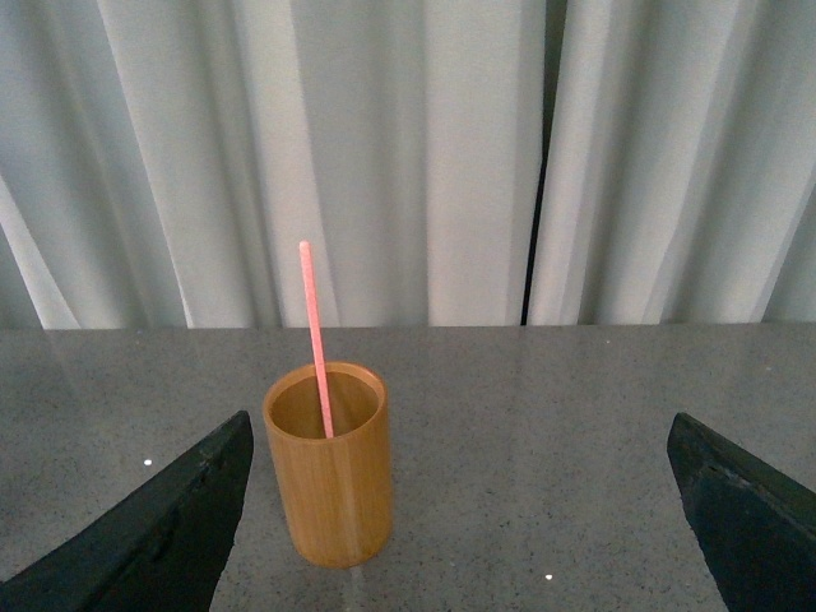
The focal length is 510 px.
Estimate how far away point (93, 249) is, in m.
0.61
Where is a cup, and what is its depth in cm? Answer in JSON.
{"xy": [333, 478], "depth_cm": 31.4}
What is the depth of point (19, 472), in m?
0.45
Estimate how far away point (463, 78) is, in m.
0.50
